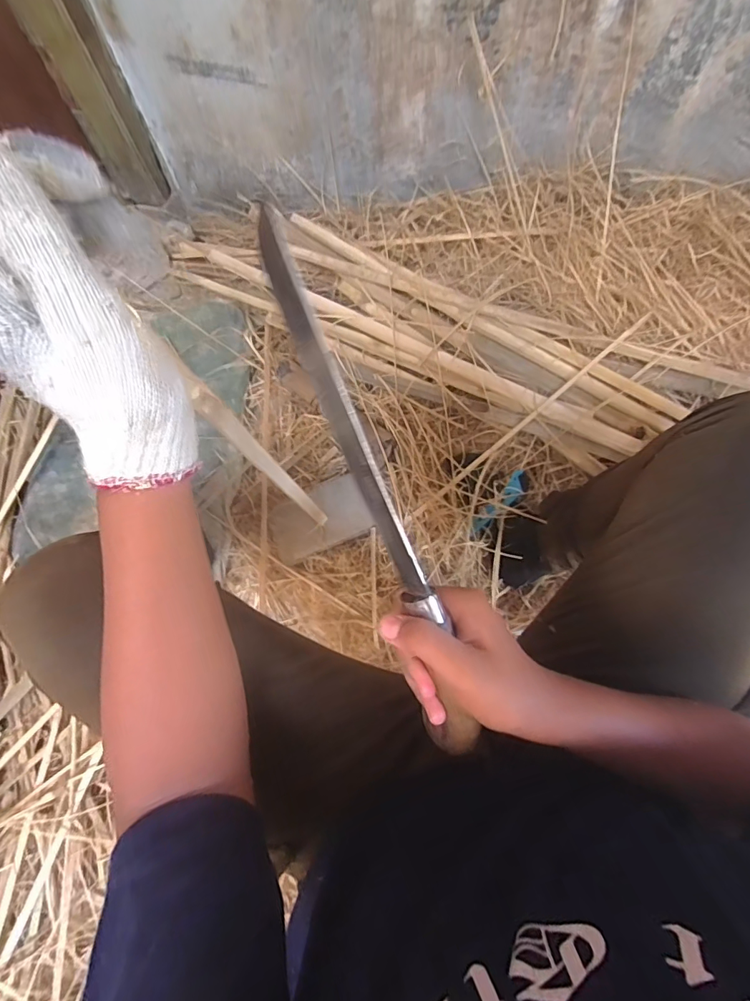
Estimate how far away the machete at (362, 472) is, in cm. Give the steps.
Endpoints: (272, 208), (466, 752)
Actual size ≈ 37.7 cm
Apparent size = √((466 - 272)² + (752 - 208)²) = 578 px
Focal length ≈ 450 px
Depth = focal length · actual size / apparent size = 450 · 37.7 / 578 = 29.4 cm
